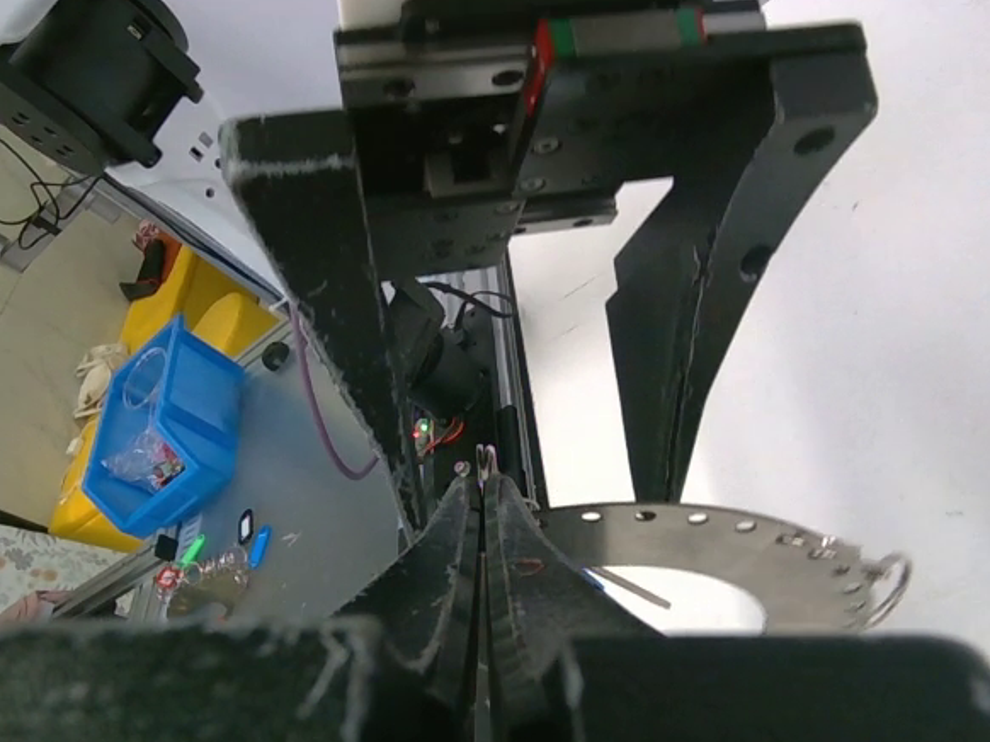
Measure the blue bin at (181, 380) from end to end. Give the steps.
Real size ≈ 24.3 cm
Endpoints: (96, 503), (235, 364)
Size in the image = √((235 − 96)² + (503 − 364)²) = 197 px
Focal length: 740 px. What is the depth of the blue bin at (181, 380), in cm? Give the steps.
Distance from the camera = focal length × real size ÷ size in the image = 740 × 24.3 ÷ 197 = 91.3 cm
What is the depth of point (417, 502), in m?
0.183
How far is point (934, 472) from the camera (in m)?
0.376
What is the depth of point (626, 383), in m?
0.206
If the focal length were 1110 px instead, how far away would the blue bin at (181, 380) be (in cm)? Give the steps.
Distance from the camera = focal length × real size ÷ size in the image = 1110 × 24.3 ÷ 197 = 136.9 cm
